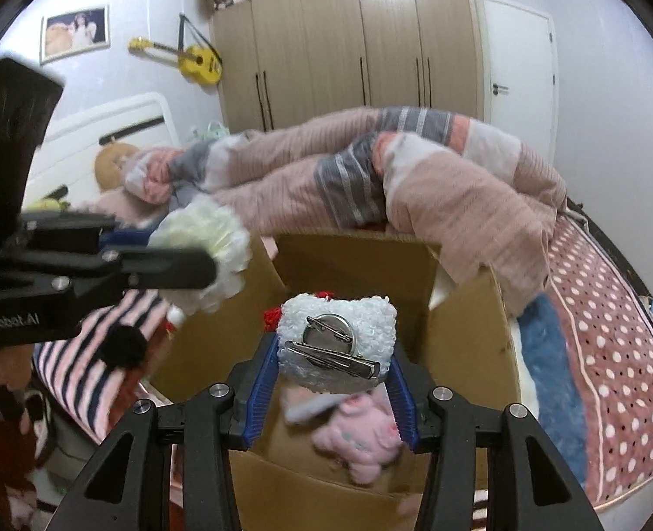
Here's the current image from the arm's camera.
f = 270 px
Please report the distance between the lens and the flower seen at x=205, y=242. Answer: 11.2 centimetres or so.
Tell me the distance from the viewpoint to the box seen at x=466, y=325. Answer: Looks like 15.6 centimetres.
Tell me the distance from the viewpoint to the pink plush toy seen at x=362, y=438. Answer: It's roughly 19.5 centimetres from the lens.
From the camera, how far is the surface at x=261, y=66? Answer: Estimated at 170.2 centimetres.
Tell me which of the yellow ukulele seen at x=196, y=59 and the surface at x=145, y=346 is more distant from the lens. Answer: The farther one is the yellow ukulele seen at x=196, y=59.
